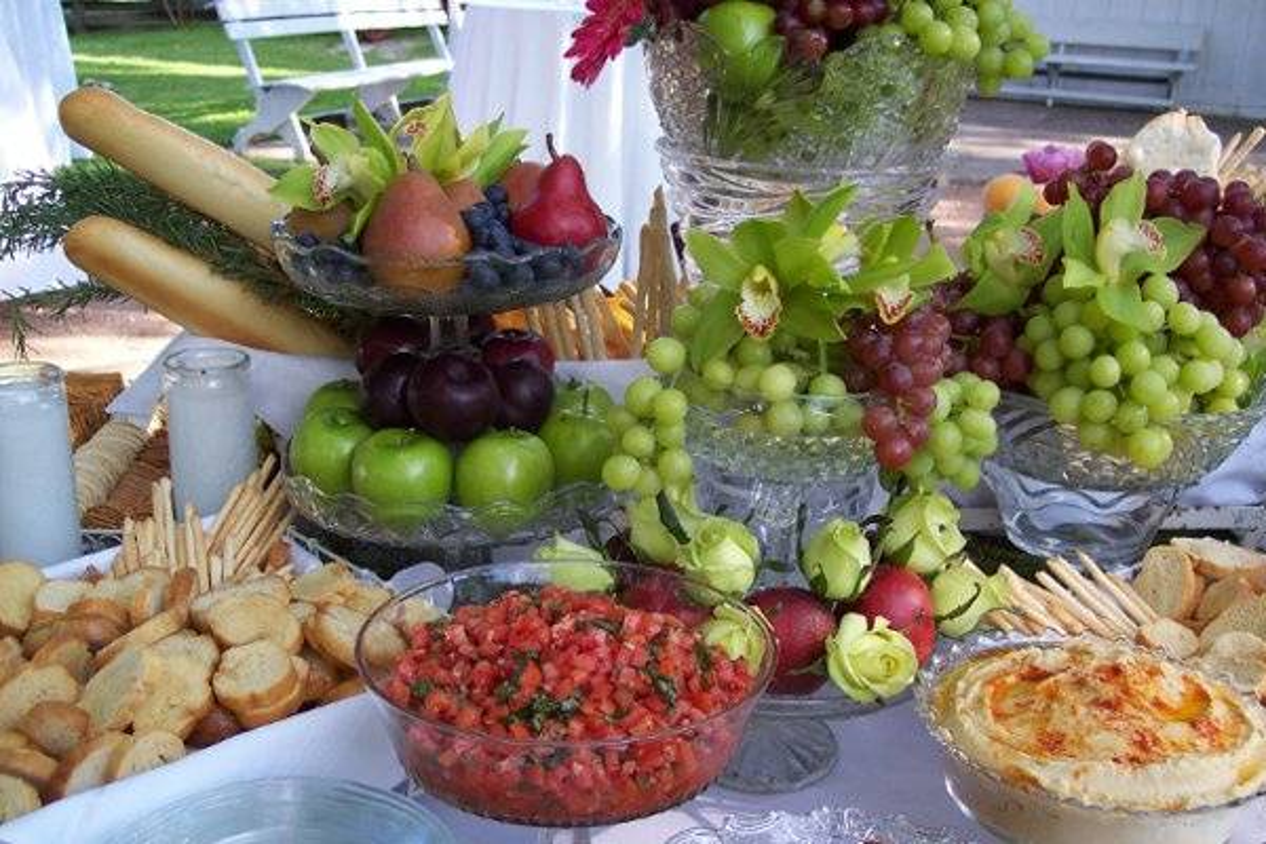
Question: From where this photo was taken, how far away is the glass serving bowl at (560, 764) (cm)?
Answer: 128 centimeters

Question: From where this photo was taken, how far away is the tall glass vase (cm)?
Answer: 179 centimeters

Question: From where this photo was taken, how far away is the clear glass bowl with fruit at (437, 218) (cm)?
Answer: 170 centimeters

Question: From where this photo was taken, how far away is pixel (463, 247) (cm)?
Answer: 171 centimeters

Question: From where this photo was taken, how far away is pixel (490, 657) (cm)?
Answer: 136 centimeters

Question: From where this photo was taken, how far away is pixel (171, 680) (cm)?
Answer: 143 centimeters

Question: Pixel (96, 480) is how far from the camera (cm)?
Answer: 190 centimeters

